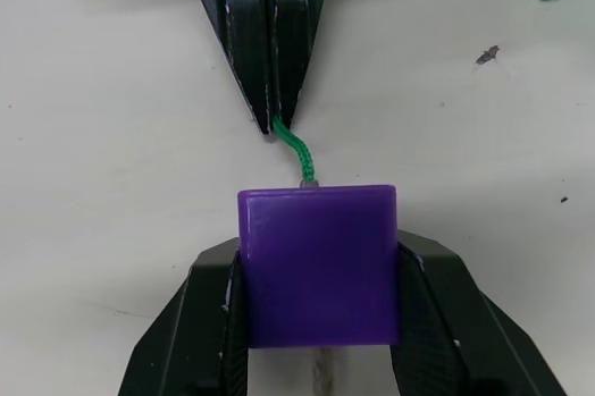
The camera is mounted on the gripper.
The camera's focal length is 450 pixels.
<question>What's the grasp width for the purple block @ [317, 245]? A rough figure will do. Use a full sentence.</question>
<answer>A gripper closing on the purple block @ [317, 245] needs an opening of about 3 cm.</answer>
